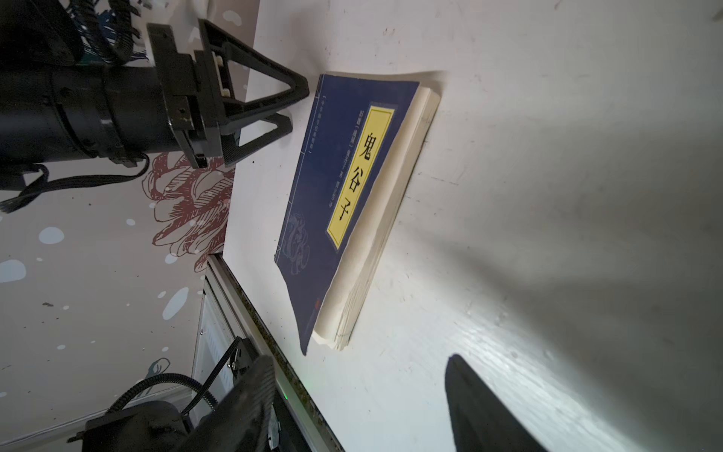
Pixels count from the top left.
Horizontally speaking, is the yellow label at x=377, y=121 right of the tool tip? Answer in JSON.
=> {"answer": true}
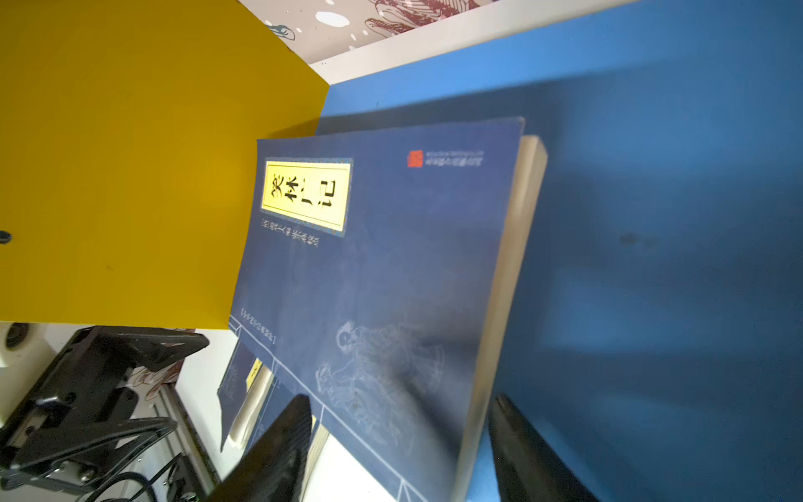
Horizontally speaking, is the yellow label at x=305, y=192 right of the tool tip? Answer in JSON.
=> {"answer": false}
